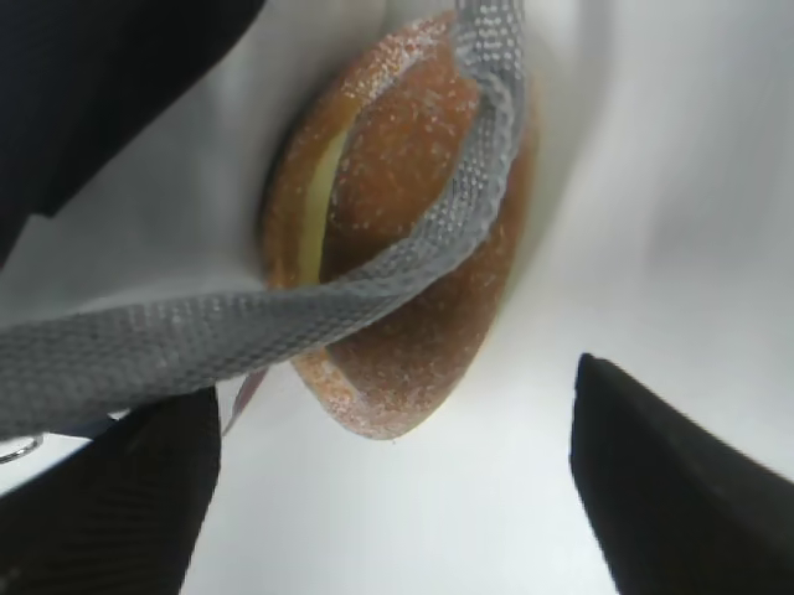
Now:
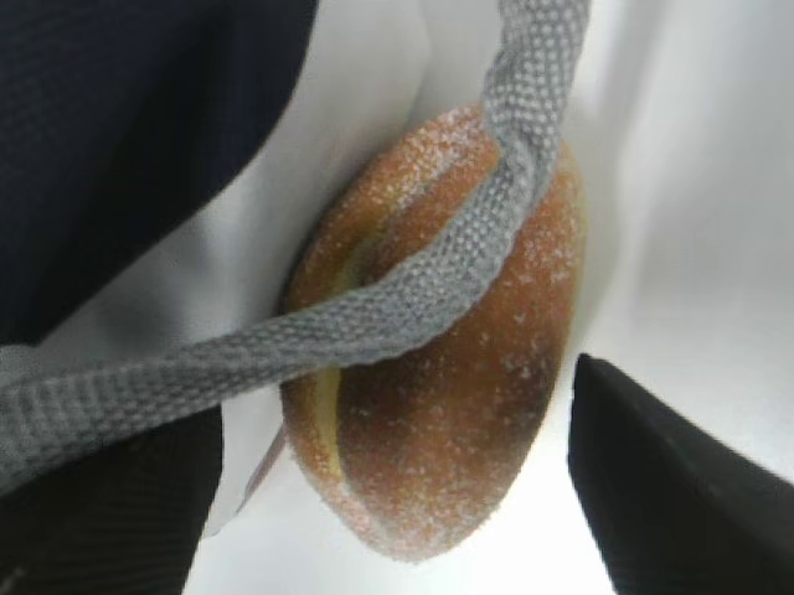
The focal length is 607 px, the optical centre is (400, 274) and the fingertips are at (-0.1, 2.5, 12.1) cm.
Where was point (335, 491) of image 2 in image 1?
[319, 369]
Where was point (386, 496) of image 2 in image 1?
[366, 358]
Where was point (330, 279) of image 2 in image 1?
[312, 166]
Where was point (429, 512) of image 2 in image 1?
[406, 370]
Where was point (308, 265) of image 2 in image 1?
[289, 155]
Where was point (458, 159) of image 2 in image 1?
[423, 55]
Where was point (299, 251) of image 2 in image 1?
[281, 142]
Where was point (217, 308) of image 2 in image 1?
[218, 183]
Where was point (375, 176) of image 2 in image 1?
[347, 76]
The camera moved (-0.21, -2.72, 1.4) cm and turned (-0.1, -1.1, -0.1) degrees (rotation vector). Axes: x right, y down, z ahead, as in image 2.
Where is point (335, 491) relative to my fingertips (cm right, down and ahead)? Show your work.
Same point in image 1: (319, 369)
Lens distortion: small
Without the rotation = (319, 369) rotated by (0.1, 1.1, 0.1) degrees = (331, 368)
Disparity in y = 368 − 491 = -123 px
Pixels from centre = 368 − 274 = 94 px
Depth = (focal length × move down − pixels from centre × move ahead) ÷ disparity = (607 × (-2.72) − 94 × 1.4) ÷ (-123) = (-1651.04 − 131.6) ÷ (-123) = -1782.64 ÷ (-123) = 14.5 cm
Right of the camera = (x − centre x) × depth ÷ focal length = (335 − 400) × 14.5 ÷ 607 = -1.6 cm
Down from the camera = (y − centre y) × depth ÷ focal length = (491 − 274) × 14.5 ÷ 607 = 5.2 cm
From the fingertips = (right, down, depth) − fingertips = (-1.6, 5.2, 14.5) − (-0.1, 2.5, 12.1) = (-1.5, 2.7, 2.4) cm
Between the fingers? no
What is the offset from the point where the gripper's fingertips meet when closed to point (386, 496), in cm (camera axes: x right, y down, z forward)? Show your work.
Same point in image 1: (366, 358)
Lens distortion: small
Without the rotation = (366, 358) rotated by (0.1, 1.1, 0.1) degrees = (378, 357)
Disparity in y = 357 − 496 = -139 px
Pixels from centre = 357 − 274 = 83 px
Depth = (focal length × move down − pixels from centre × move ahead) ÷ disparity = (607 × (-2.72) − 83 × 1.4) ÷ (-139) = (-1651.04 − 116.2) ÷ (-139) = -1767.24 ÷ (-139) = 12.7 cm
Right of the camera = (x − centre x) × depth ÷ focal length = (386 − 400) × 12.7 ÷ 607 = -0.3 cm
Down from the camera = (y − centre y) × depth ÷ focal length = (496 − 274) × 12.7 ÷ 607 = 4.6 cm
From the fingertips = (right, down, depth) − fingertips = (-0.3, 4.6, 12.7) − (-0.1, 2.5, 12.1) = (-0.2, 2.1, 0.6) cm
Between the fingers? no
